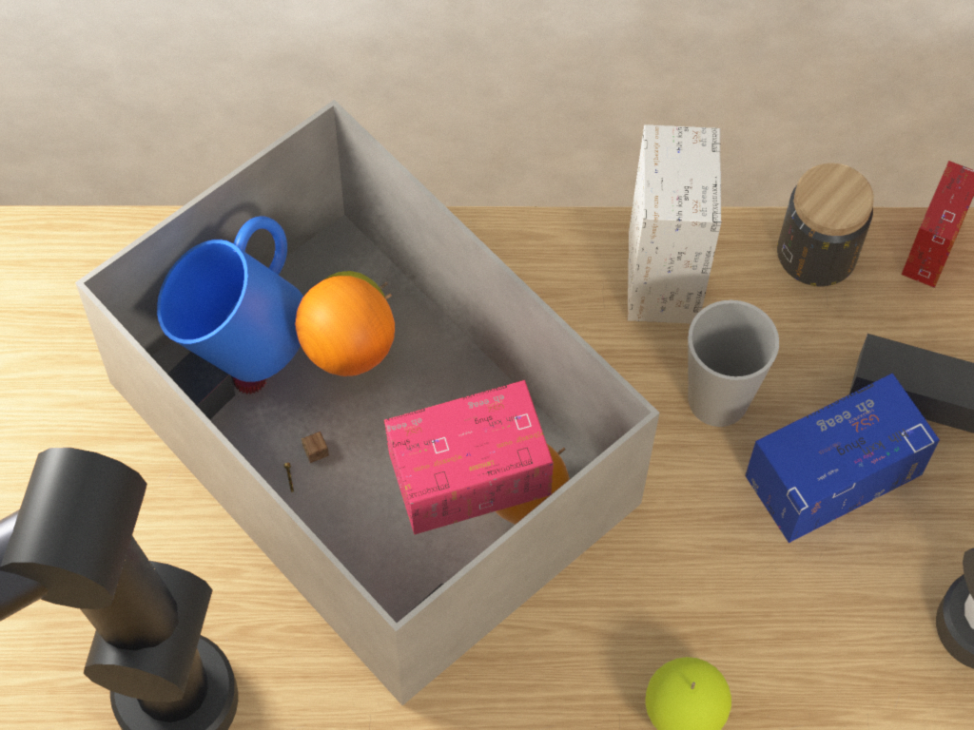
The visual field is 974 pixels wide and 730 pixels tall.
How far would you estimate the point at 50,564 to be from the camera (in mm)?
1196

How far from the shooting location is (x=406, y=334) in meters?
1.692

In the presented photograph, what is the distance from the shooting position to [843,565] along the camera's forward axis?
5.252 ft

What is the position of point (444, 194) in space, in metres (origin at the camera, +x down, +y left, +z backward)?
(-0.206, 0.051, -2.370)

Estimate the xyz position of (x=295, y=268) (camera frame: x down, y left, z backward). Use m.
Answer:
(-0.084, 0.168, -1.721)

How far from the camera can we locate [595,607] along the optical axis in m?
1.581

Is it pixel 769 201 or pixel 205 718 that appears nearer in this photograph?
pixel 205 718

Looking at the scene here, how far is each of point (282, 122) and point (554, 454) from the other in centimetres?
79.9

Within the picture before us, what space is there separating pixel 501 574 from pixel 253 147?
3.089 ft

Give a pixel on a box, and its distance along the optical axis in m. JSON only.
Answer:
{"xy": [941, 224], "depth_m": 1.659}

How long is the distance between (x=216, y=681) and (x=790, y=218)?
61.3 centimetres

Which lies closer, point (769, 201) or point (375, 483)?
point (375, 483)

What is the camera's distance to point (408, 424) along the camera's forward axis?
1483 mm

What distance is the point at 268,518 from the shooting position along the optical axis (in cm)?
149.7

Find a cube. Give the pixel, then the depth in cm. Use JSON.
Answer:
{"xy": [203, 383], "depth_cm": 162.3}

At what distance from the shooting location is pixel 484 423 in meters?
1.483

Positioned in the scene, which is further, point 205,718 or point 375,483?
point 375,483

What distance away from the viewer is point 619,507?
5.194ft

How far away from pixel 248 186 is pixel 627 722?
1.720 ft
